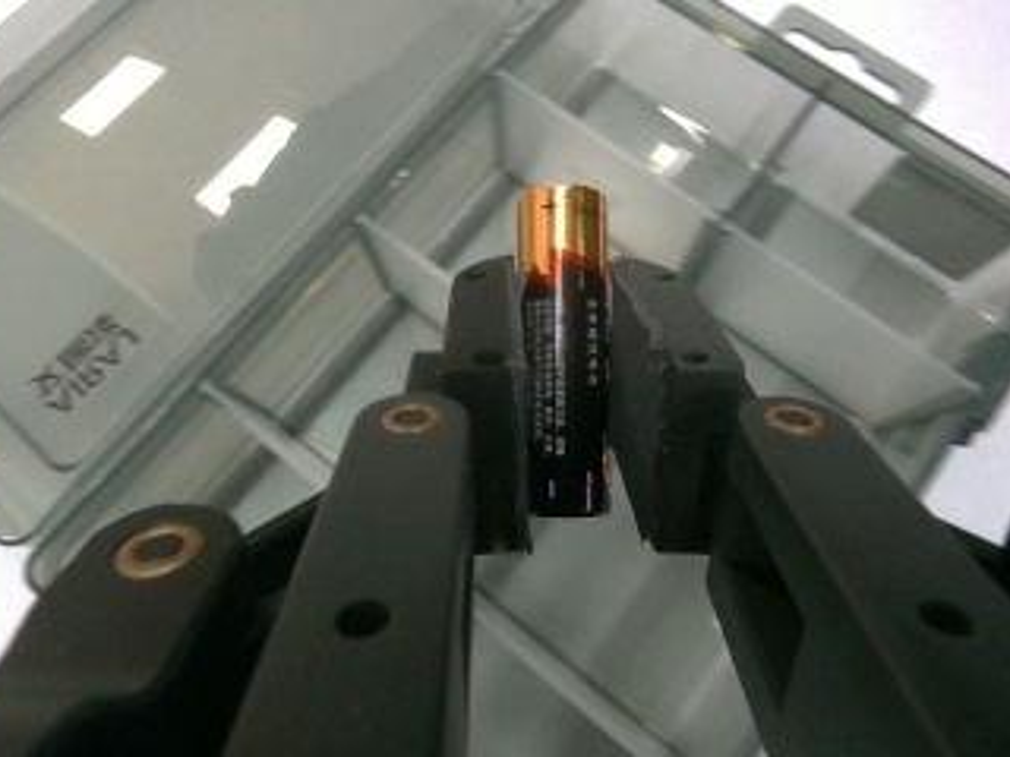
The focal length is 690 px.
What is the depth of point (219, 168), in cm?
19.6
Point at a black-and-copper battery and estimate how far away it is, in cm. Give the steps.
Position in the image: (563, 212)
Edge pixels: (563, 187), (563, 515)
Size in pixels = 515 - 187 = 328 px
Physical size ≈ 5.0 cm
Distance = focal length * physical size / size in pixels = 690 * 5.0 / 328 = 10.5 cm
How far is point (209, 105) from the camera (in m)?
0.202
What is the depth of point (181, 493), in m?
0.173
